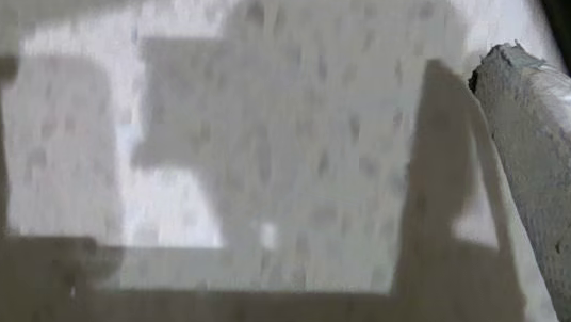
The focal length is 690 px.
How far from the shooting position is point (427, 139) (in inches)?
5.55

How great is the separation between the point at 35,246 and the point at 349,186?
0.199 feet

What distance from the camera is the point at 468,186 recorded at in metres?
0.139

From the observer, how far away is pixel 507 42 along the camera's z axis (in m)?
0.148

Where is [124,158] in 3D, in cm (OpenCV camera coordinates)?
(-3.2, -0.1, 13.3)

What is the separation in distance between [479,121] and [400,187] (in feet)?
0.069

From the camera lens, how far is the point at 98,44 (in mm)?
138

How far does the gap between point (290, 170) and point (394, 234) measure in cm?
2.2

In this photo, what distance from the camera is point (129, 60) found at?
0.138 metres

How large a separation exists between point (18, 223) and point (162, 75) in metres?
0.041

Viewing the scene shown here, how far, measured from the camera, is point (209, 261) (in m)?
0.130

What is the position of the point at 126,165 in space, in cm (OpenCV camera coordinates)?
(-3.1, 0.1, 13.2)

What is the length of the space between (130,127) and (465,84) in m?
0.067

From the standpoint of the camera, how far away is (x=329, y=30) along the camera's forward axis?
0.145 metres

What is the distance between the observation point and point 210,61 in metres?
0.140

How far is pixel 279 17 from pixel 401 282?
0.057 meters

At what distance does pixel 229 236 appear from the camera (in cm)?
13.2

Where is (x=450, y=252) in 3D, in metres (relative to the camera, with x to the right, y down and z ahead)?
(0.029, 0.016, 0.136)
